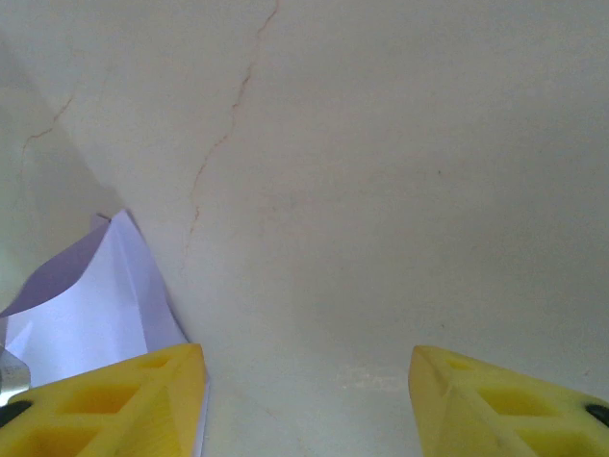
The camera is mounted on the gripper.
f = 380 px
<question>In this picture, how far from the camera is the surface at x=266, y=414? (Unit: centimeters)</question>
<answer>17.5</answer>
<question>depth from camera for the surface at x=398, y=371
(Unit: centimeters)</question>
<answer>13.6</answer>
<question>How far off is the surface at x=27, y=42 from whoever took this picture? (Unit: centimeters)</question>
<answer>21.8</answer>
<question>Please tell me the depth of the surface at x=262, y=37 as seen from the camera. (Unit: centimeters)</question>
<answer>13.8</answer>
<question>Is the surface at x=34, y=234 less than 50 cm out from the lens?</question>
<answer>Yep</answer>
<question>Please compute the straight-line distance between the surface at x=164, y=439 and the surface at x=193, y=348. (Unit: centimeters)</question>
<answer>2.0</answer>
